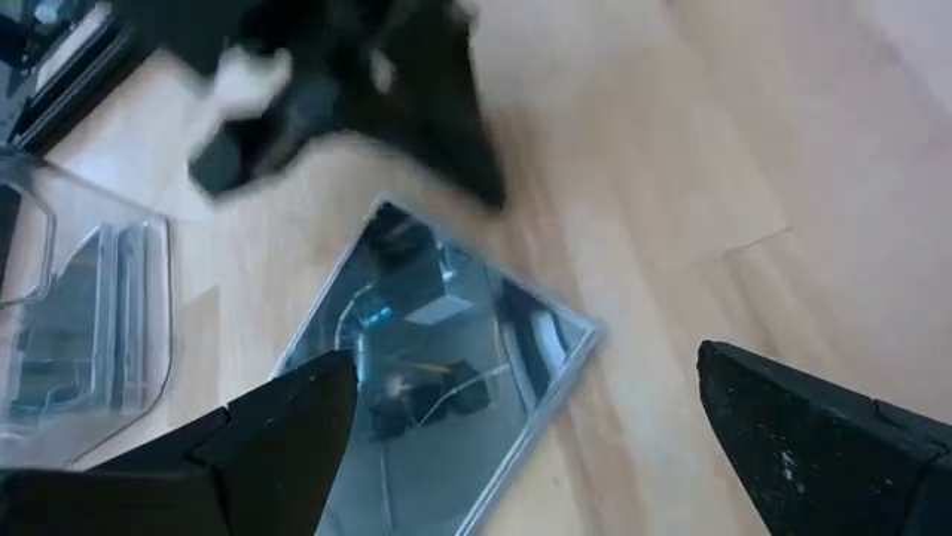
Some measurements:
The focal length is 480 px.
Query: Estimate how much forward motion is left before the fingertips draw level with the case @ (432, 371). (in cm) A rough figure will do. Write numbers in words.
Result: Eight centimetres
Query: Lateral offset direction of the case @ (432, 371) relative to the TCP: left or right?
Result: Left
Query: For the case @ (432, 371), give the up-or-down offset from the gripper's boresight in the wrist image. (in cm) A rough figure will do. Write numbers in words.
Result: Down: five centimetres
